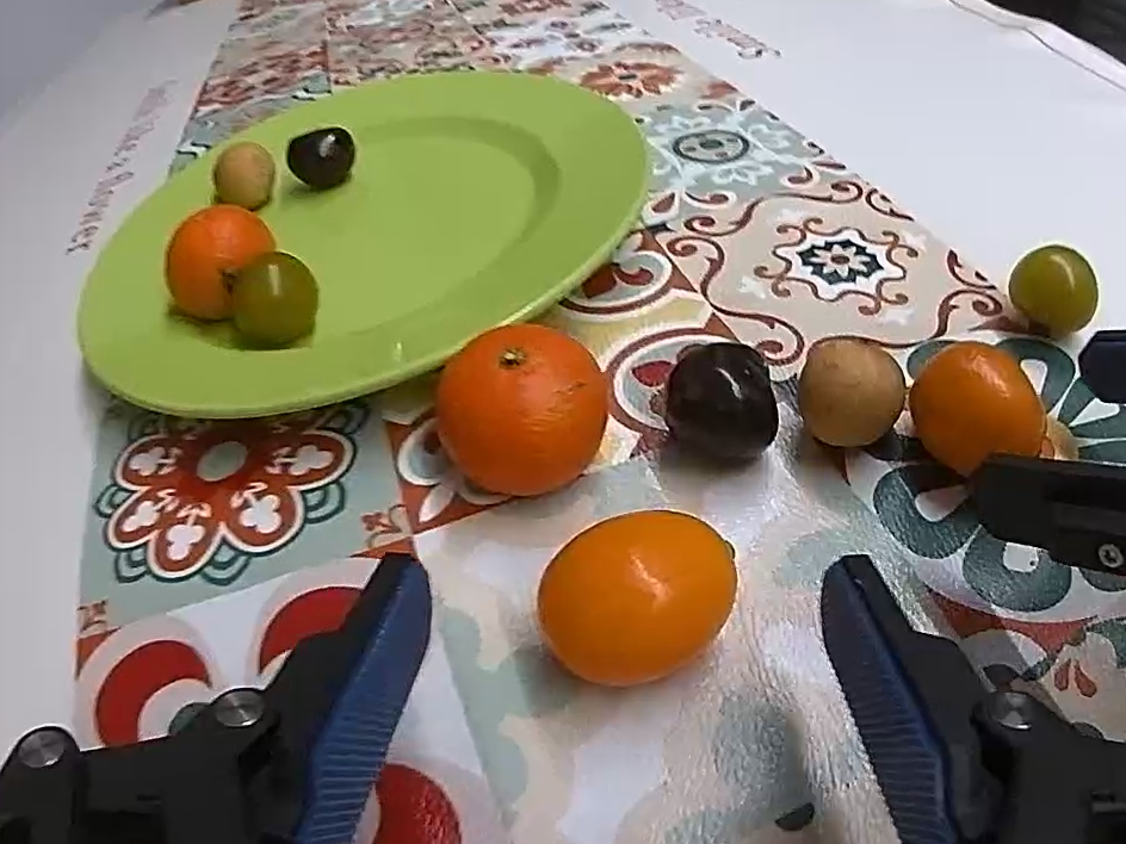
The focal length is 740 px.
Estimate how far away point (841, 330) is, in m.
0.207
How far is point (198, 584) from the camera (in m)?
0.155
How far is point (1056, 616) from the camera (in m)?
0.136
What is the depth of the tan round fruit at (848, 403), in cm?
17.1
